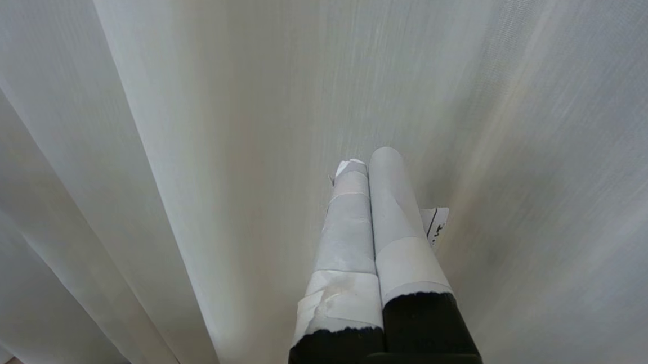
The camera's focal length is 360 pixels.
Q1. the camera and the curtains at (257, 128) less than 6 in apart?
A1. No.

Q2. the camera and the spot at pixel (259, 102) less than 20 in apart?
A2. Yes.

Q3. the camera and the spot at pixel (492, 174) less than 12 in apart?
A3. Yes.

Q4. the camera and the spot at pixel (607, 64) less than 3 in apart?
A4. No.

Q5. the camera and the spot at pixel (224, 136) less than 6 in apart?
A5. No.

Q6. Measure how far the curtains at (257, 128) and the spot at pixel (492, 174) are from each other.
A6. 0.151 m.

